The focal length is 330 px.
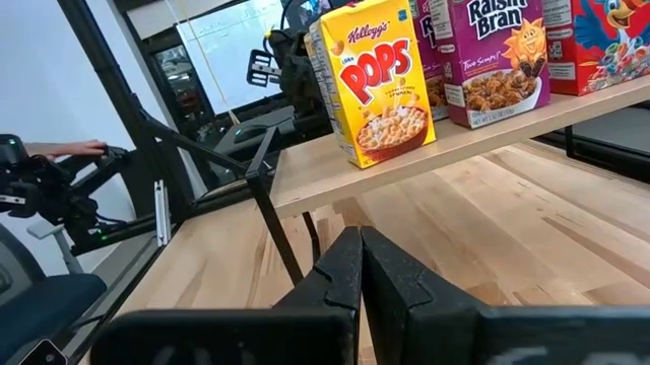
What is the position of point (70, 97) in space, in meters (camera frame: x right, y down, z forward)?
(-1.783, -0.580, 2.225)

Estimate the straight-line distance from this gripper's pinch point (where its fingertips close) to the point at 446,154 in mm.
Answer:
178

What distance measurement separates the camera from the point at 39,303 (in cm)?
126.8

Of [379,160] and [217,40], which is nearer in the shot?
[379,160]

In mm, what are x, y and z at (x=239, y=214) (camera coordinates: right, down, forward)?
(-198, 68, 705)

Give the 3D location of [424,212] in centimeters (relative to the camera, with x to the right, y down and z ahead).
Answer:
(13.4, 4.3, 47.7)

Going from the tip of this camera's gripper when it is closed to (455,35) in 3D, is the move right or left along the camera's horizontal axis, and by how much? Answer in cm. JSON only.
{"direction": "right", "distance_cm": 8.7}

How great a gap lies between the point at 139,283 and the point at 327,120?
473mm

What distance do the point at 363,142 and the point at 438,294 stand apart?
0.22 m

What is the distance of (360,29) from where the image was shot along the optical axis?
247mm

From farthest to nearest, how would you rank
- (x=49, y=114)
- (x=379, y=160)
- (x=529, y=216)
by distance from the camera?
(x=49, y=114)
(x=529, y=216)
(x=379, y=160)

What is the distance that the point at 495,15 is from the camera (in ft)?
0.84

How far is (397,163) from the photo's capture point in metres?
0.27

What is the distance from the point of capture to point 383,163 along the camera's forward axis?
279mm

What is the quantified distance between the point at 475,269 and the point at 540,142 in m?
0.35

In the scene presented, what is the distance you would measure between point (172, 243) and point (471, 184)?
57.9cm

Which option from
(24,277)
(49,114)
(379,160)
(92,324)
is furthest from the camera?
(49,114)

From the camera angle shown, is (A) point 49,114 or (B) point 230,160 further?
(A) point 49,114

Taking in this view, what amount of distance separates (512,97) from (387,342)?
27.0 cm

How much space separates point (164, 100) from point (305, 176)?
3784mm

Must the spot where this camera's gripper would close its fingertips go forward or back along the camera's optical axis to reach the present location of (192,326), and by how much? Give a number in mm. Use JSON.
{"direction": "back", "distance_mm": 75}

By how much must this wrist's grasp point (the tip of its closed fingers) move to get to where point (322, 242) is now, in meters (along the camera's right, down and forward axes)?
(-0.024, 0.071, 0.379)

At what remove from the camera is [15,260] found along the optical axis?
4.695ft

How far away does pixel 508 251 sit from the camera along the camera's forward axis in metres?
0.35

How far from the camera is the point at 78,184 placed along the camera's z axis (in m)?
0.75

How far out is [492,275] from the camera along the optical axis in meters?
0.33
